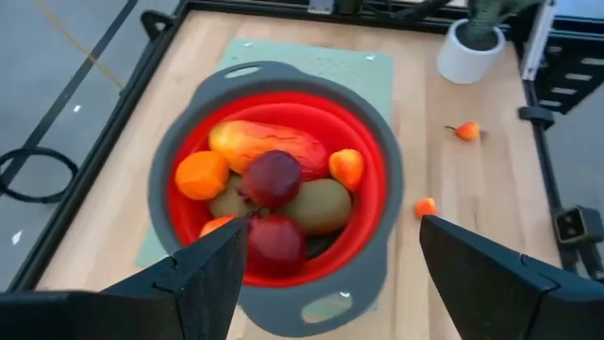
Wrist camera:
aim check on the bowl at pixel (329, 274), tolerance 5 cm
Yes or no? no
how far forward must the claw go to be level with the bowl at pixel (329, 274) roughly 2.8 in
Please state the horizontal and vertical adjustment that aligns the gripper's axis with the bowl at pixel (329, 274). 0.3 in right, 3.0 in down
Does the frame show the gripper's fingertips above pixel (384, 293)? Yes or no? yes
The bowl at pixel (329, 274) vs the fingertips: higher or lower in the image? lower
